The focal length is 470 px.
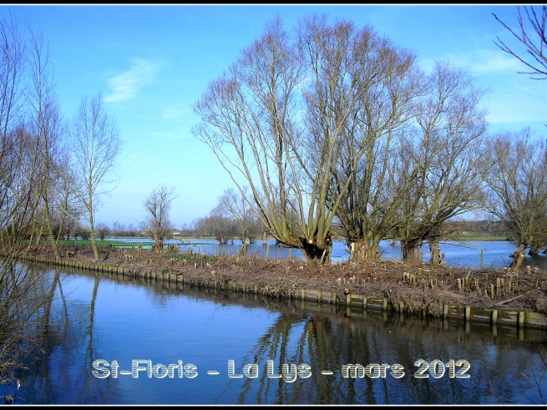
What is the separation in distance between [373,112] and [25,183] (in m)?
19.0

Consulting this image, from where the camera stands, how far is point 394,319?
1487 centimetres

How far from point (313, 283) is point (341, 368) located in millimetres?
8707

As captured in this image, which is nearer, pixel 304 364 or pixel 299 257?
pixel 304 364

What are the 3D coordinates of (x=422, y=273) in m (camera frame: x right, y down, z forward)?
(5.50, 2.52, 17.31)

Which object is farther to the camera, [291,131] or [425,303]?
[291,131]

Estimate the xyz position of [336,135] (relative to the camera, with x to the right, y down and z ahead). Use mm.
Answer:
(2847, -3109, 21041)

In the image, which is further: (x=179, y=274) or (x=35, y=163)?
(x=179, y=274)

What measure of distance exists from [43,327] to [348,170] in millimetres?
16124

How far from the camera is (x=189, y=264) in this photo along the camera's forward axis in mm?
25887

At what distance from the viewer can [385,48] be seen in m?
21.2

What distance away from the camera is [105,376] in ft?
30.0

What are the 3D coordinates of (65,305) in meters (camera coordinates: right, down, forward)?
(-7.43, 3.58, 16.60)

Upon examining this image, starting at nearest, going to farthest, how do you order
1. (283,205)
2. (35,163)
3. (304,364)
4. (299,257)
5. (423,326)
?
(35,163)
(304,364)
(423,326)
(283,205)
(299,257)

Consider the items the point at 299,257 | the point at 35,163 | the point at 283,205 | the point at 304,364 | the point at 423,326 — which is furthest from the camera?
the point at 299,257

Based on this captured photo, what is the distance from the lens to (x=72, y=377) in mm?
8867

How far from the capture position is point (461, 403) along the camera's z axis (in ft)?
25.8

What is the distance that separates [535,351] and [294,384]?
6.54 meters

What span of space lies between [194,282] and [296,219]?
19.7ft

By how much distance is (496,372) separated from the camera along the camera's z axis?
9689mm

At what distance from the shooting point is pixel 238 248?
5437 centimetres

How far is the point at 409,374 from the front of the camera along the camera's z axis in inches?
370

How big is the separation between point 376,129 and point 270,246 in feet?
149
